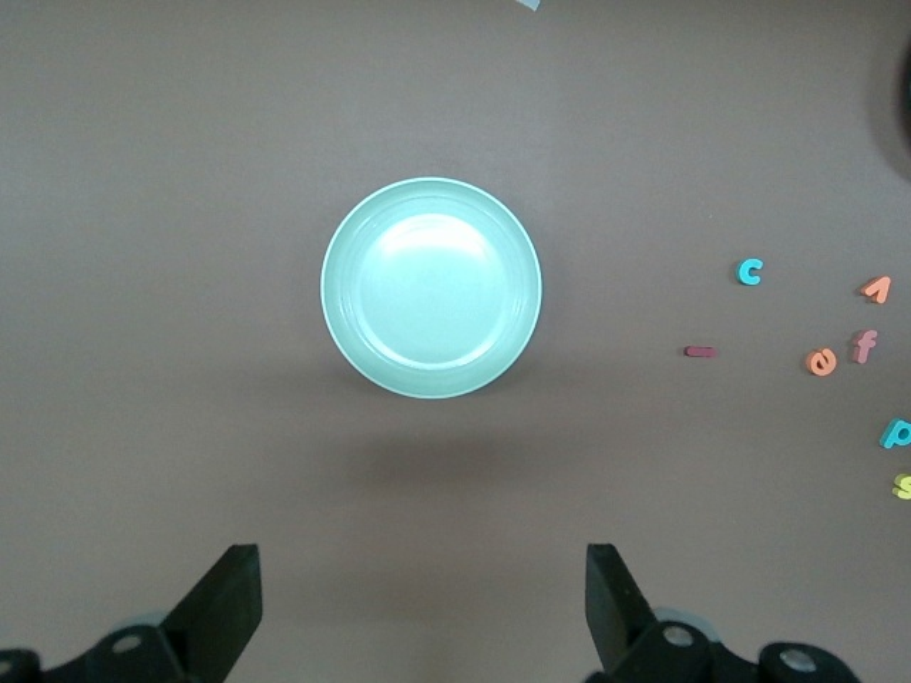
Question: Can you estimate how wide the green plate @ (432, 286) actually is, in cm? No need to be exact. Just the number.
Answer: 20

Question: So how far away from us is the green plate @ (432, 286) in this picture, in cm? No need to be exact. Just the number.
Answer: 51

